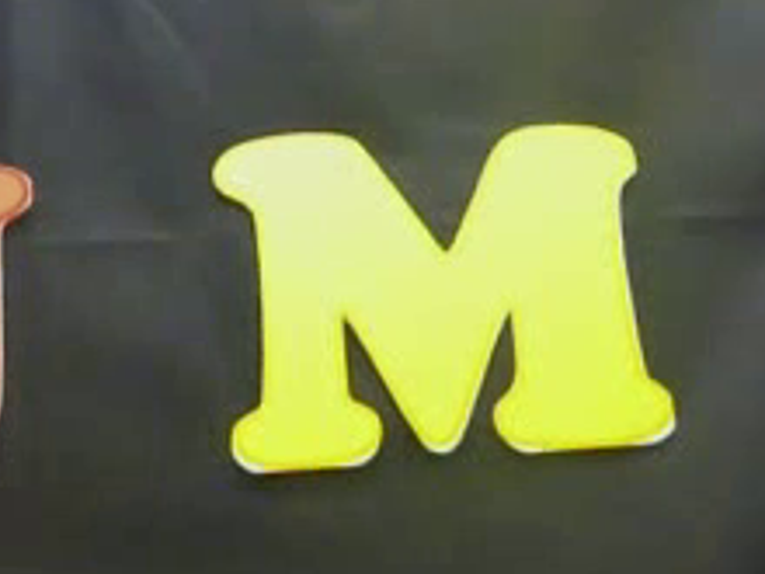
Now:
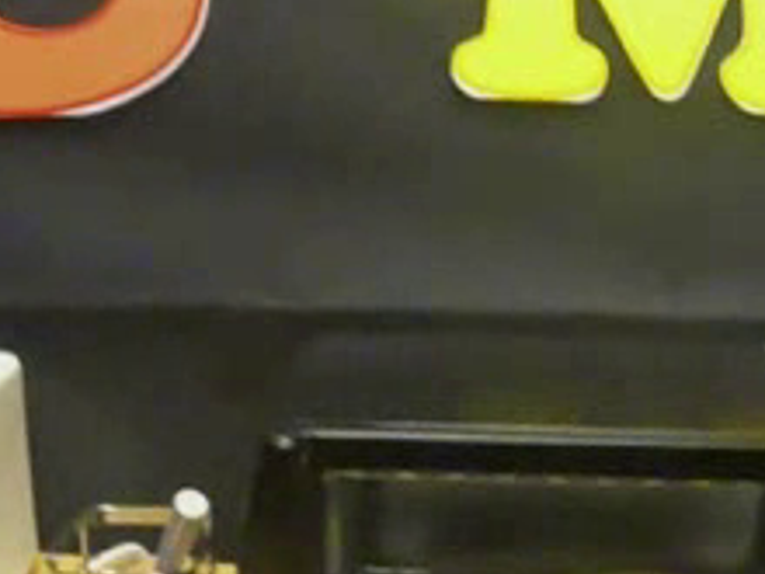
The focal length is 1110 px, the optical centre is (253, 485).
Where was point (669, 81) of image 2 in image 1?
[442, 433]
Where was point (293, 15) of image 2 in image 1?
[82, 398]
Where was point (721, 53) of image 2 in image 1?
[494, 396]
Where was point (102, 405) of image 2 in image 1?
out of view
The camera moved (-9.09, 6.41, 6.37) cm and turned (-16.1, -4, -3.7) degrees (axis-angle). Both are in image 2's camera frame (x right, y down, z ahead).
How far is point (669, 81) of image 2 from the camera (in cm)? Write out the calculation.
In image 1: (442, 433)
Lens distortion: too large to triangulate
Depth ≈ 72.8 cm
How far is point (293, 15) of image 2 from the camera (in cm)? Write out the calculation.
In image 1: (82, 398)
Lens distortion: too large to triangulate
Depth ≈ 73.2 cm
